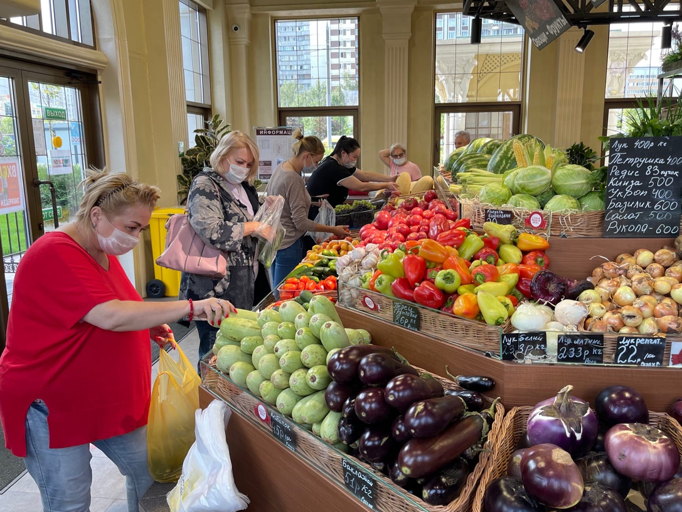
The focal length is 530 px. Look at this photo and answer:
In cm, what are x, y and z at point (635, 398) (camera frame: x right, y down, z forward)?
(74, 36, 135)

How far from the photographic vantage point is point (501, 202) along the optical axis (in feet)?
8.16

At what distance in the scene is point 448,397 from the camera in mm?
1184

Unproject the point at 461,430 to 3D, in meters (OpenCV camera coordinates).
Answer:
(0.26, 0.37, 1.15)

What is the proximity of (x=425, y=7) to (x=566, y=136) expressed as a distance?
310 centimetres

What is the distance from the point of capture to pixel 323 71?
9.21m

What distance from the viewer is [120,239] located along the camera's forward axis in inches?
68.8

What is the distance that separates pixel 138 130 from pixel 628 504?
5.90 metres

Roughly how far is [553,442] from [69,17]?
5.82 meters

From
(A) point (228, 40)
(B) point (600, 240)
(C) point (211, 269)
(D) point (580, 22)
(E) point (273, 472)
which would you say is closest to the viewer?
(E) point (273, 472)

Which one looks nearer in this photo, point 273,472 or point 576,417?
point 576,417

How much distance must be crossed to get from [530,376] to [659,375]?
347 mm

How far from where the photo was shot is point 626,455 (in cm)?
116

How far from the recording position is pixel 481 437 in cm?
123

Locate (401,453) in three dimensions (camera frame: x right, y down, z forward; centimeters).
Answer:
(13, 42, 113)

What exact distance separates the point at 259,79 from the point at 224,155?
7.04 metres

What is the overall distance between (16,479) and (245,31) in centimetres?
778

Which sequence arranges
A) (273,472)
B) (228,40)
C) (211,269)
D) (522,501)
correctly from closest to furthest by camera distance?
(522,501) < (273,472) < (211,269) < (228,40)

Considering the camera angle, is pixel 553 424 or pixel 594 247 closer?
pixel 553 424

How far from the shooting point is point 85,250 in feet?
5.67

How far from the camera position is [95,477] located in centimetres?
285

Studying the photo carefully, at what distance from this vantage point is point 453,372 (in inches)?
65.7

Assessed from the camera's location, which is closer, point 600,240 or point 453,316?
point 453,316
